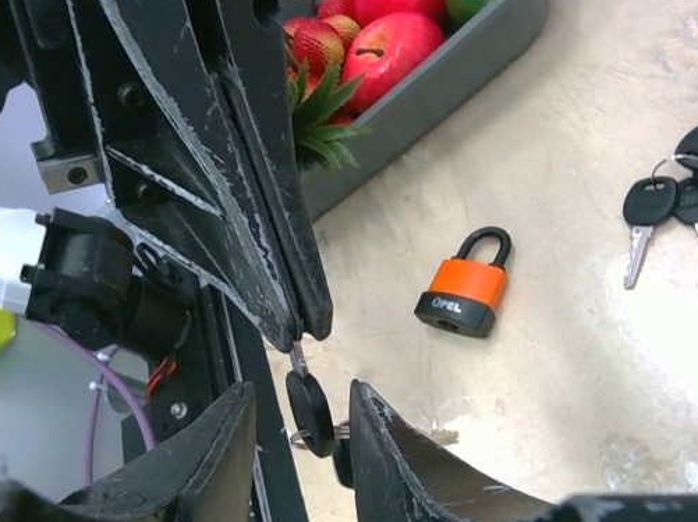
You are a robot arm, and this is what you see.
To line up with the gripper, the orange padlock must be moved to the left in this image.
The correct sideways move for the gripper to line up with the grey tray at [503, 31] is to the right.
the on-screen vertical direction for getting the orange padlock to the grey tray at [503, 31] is up
